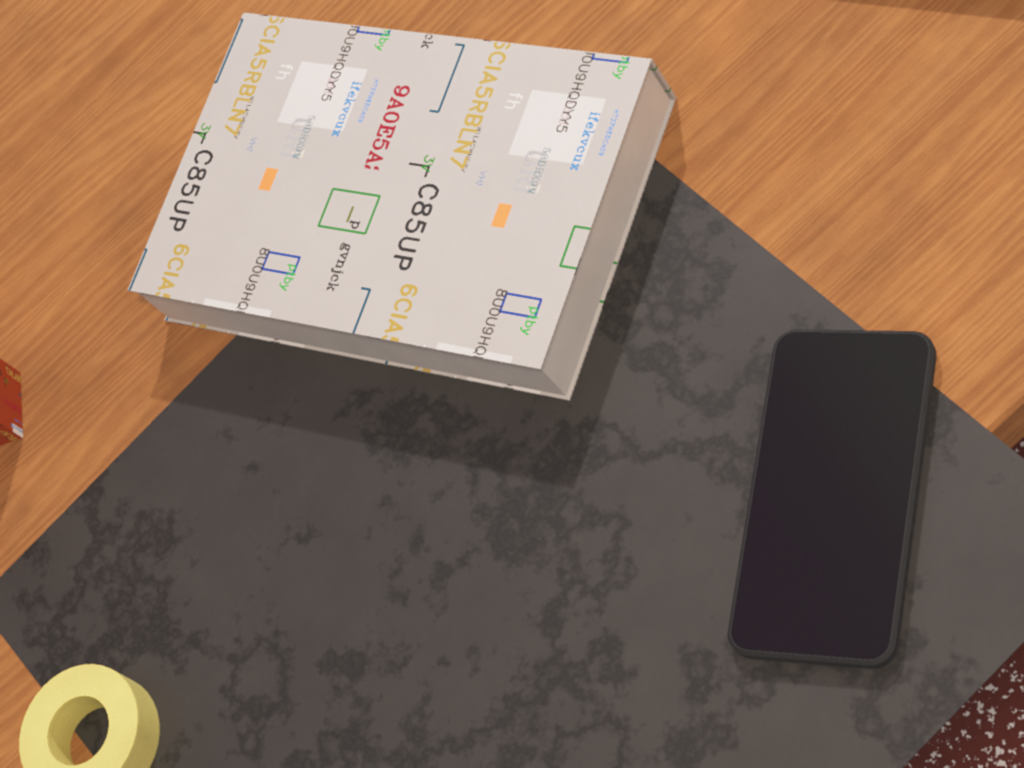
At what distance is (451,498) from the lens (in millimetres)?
995

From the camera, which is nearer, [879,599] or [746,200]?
[879,599]

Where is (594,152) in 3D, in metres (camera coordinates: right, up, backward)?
(0.037, 0.103, -0.996)

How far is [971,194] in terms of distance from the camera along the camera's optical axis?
37.66 inches

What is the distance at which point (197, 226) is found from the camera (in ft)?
3.50

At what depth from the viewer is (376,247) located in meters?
1.02

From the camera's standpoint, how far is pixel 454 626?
0.97m

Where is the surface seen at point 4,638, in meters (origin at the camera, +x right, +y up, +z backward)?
(-0.240, -0.120, -1.059)

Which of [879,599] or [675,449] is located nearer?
[879,599]

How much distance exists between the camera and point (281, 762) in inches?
38.40

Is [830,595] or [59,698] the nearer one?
[830,595]

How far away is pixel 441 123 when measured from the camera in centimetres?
103.5

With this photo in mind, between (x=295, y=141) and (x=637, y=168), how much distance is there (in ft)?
0.55

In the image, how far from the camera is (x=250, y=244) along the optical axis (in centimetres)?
105.0

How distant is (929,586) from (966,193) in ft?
0.58

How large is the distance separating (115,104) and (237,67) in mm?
102

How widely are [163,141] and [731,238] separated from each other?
32.1 centimetres

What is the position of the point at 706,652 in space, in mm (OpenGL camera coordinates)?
(80, -110, -920)

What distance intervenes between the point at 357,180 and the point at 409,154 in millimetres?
28

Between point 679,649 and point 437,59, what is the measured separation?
0.31 m

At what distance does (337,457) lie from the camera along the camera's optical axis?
1.03 m
